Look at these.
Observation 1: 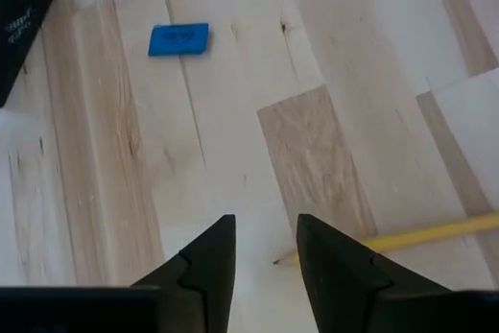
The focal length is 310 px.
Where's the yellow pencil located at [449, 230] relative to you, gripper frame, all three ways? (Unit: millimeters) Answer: right: 98, down: 26 and forward: 44
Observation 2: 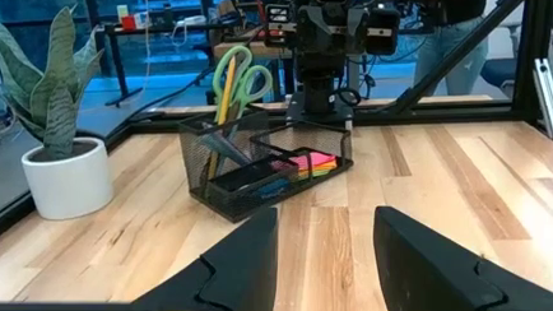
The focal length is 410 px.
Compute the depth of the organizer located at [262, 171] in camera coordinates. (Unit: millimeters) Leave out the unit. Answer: 521
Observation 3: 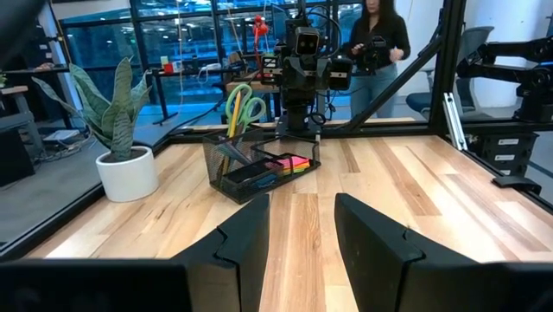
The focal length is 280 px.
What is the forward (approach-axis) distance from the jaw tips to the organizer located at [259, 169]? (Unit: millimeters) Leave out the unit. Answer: 386
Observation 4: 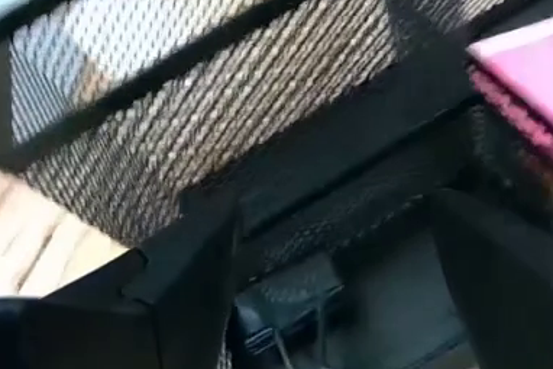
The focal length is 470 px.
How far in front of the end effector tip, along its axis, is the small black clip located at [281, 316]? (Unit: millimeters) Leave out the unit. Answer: 18
